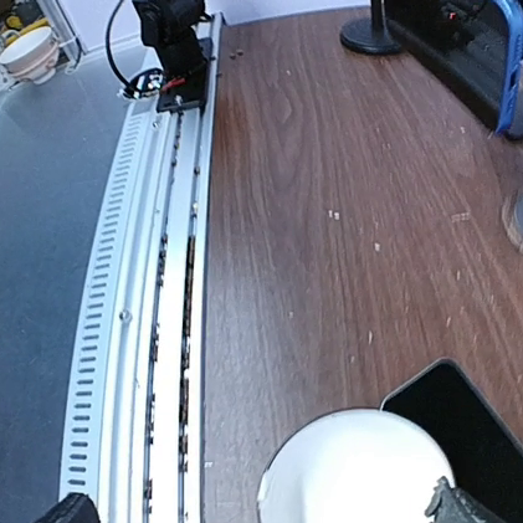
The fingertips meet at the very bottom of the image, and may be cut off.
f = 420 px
I'm aiming for the dark phone: left or right from here?
right
My fingers vs the bowl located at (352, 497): how far apart, left to right (cm)? A rough figure will do.
right: 5 cm
How far does the hand have to reach forward to get level with the bowl (cm)? A rough figure will do.
about 9 cm
